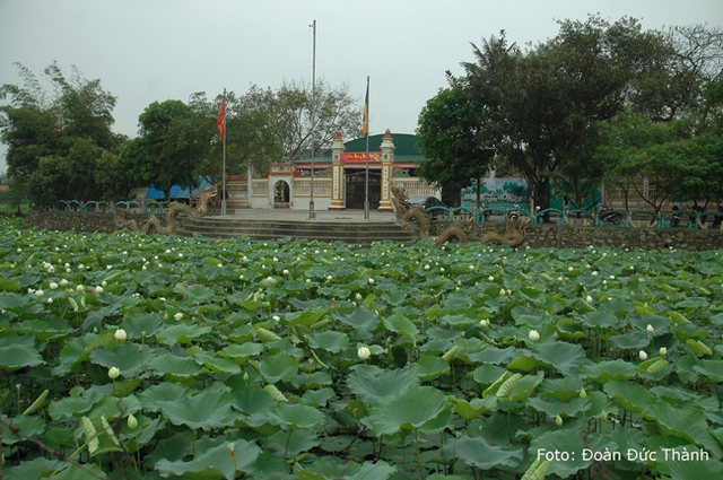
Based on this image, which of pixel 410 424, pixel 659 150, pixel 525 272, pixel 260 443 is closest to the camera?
pixel 410 424

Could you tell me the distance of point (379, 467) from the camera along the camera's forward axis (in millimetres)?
1786

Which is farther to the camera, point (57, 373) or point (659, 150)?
point (659, 150)

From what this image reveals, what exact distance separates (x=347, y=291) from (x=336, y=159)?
2197 centimetres

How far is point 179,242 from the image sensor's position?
10.1 metres

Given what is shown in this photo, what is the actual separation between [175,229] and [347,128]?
1794cm

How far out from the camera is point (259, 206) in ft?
93.7

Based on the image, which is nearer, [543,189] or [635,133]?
[635,133]

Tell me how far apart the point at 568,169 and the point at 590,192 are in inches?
177

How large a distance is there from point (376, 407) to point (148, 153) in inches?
894

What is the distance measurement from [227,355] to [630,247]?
1294 cm

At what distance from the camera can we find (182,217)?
17703 millimetres

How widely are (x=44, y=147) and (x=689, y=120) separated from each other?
2508 centimetres

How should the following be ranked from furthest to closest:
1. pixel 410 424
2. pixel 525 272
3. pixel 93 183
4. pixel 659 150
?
pixel 93 183
pixel 659 150
pixel 525 272
pixel 410 424

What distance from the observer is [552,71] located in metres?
15.2

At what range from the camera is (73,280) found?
541 cm

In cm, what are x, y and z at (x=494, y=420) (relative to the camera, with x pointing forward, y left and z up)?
(233, -56, -76)

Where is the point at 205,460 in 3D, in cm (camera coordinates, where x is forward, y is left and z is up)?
(175, 49, -69)

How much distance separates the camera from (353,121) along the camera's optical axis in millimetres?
33125

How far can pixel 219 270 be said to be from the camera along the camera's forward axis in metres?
5.80

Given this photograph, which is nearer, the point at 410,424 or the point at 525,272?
the point at 410,424

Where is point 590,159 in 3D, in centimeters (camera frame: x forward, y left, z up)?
(1534, -630, 221)

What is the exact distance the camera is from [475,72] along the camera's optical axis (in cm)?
1694
